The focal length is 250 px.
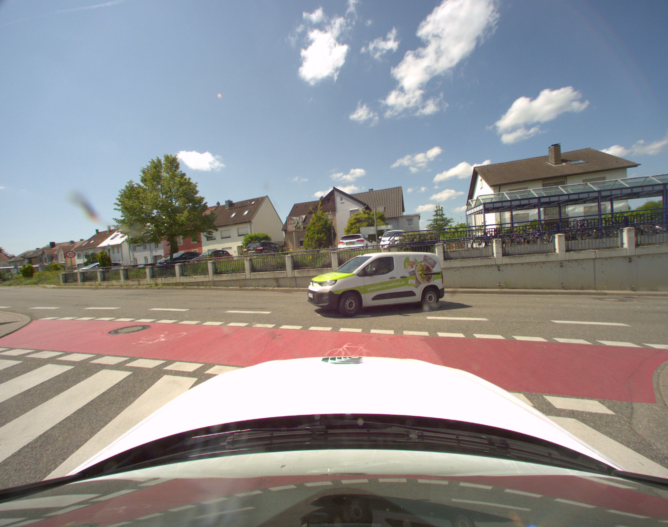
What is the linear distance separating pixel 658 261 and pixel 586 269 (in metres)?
2.64

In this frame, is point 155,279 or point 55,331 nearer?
point 55,331

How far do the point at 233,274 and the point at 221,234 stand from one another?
3167 cm

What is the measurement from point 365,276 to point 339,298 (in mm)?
1007

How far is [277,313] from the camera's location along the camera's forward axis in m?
7.41

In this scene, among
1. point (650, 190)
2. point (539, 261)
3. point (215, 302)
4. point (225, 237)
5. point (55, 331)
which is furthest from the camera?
point (225, 237)

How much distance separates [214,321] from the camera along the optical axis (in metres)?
6.39

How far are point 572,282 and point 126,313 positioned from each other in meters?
17.4

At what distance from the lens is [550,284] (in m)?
11.3

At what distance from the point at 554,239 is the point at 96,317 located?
17430 mm

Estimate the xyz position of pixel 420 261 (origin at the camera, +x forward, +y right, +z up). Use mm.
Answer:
(7943, 2617, 12)

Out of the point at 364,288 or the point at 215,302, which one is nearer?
the point at 364,288

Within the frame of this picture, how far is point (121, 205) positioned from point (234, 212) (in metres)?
28.2

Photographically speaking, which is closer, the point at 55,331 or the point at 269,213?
the point at 55,331

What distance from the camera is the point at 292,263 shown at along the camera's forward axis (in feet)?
44.3

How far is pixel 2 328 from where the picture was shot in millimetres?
6399

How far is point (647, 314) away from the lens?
23.0ft

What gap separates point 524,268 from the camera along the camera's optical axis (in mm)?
11398

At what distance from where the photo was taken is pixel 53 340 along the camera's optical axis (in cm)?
509

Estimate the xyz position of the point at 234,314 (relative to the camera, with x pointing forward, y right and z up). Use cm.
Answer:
(732, -306, -153)

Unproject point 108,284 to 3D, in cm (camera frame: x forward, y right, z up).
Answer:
(1750, -1609, -153)

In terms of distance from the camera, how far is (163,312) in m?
7.94

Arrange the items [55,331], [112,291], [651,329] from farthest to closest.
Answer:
[112,291]
[55,331]
[651,329]
